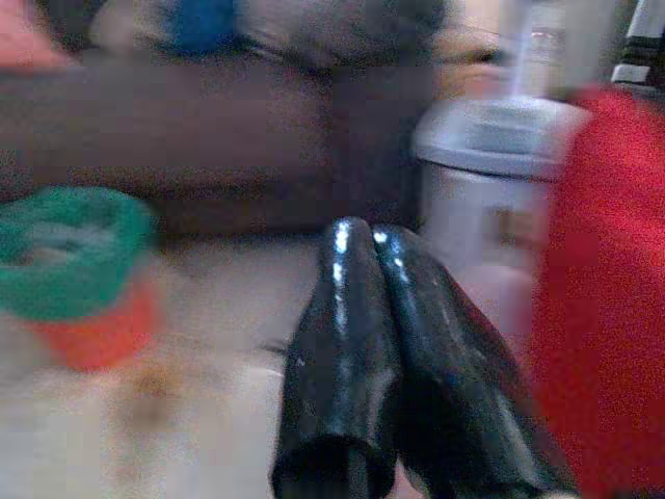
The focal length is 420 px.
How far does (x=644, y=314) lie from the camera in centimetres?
18.7

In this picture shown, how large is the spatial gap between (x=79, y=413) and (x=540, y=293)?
0.804m

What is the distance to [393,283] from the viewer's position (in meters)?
0.071

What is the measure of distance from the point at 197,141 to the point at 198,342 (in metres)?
0.408

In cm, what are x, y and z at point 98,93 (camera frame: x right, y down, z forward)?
(-47.9, -31.3, 86.2)

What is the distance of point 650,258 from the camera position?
194 millimetres

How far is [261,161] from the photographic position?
88.1cm

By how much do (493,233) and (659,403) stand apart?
0.506m

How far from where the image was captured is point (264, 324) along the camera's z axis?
2.864 ft

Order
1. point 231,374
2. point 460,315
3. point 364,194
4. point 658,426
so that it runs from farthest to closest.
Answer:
point 364,194, point 231,374, point 658,426, point 460,315

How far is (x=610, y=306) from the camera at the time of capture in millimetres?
212

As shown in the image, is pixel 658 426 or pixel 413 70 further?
pixel 413 70

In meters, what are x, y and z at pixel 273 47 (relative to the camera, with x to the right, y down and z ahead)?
(-0.121, -0.422, 0.894)

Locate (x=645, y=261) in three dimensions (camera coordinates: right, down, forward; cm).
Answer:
(14.8, 0.8, 19.6)

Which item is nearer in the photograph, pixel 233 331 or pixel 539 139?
pixel 539 139

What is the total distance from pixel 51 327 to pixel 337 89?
2.254 ft

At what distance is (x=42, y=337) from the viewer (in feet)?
2.529

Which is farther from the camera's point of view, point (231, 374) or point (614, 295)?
point (231, 374)

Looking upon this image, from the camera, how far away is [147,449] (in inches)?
26.71

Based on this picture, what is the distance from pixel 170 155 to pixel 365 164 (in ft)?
1.343

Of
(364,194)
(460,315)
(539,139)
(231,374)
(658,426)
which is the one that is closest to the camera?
(460,315)

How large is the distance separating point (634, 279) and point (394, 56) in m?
0.701

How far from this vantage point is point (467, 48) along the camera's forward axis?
34.44 inches
